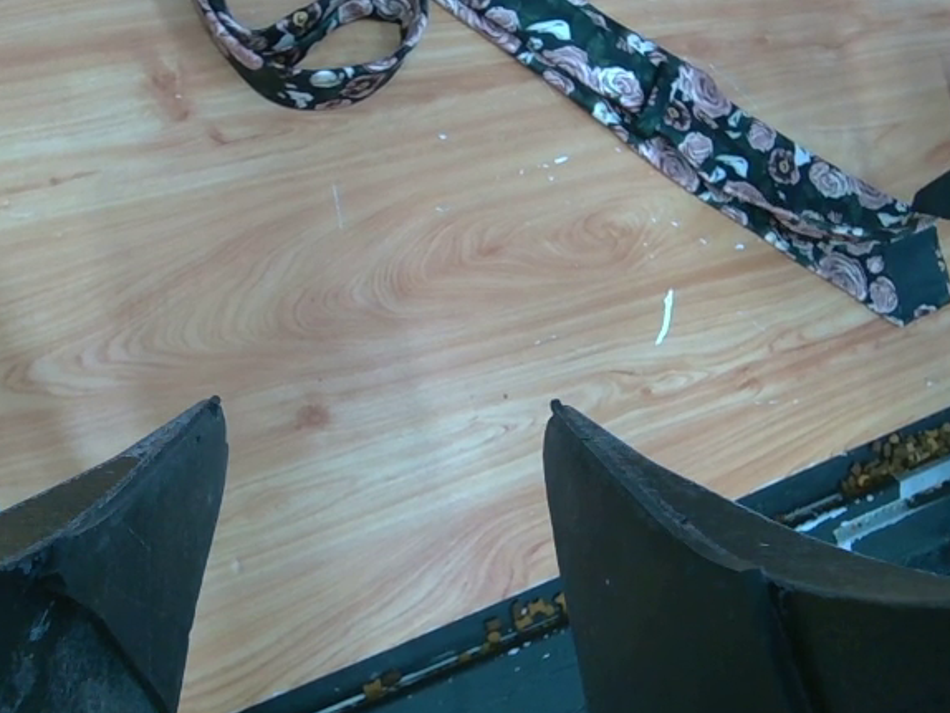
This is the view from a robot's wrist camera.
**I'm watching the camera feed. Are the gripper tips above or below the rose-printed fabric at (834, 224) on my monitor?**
below

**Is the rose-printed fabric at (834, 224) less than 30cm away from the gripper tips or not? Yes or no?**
no

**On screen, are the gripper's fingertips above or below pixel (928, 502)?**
above

